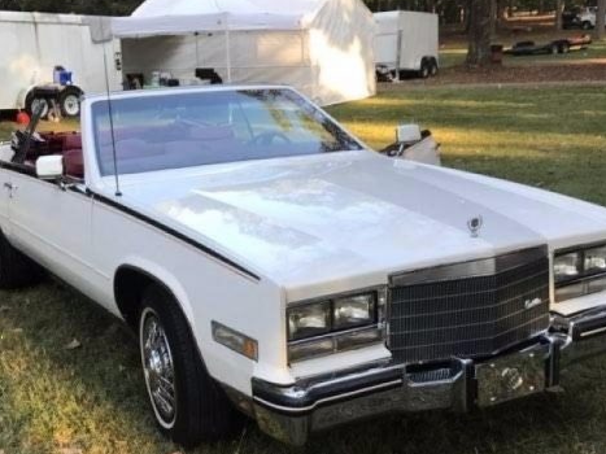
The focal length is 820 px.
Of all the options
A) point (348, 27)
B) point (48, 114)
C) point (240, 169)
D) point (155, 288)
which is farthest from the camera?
point (348, 27)

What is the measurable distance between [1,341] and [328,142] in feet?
7.73

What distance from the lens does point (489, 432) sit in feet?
12.0

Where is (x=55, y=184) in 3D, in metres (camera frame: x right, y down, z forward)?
(-1.40, -0.24, 4.57)

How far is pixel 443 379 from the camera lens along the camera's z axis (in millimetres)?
2978

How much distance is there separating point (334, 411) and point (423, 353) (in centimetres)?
44

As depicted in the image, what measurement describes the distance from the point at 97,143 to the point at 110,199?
1.97 ft

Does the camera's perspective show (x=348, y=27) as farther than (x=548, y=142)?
Yes

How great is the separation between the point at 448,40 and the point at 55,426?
5486 centimetres

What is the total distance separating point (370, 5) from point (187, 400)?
1800 inches

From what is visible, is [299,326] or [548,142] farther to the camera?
[548,142]

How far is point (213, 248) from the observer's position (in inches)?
122

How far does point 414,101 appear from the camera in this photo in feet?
69.6

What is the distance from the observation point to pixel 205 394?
336cm

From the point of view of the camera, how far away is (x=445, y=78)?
2877 cm

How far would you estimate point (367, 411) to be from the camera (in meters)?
2.89

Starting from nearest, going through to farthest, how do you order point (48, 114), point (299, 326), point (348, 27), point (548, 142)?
point (299, 326) → point (548, 142) → point (48, 114) → point (348, 27)

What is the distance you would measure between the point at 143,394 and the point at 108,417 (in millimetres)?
301

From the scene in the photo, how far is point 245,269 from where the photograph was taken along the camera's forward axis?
2.92m

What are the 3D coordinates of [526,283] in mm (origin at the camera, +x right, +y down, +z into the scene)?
(863, 222, 3244)

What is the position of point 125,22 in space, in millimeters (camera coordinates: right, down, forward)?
(-4247, -4864, 19612)

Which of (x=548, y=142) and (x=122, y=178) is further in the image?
(x=548, y=142)

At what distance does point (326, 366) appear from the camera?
291 cm
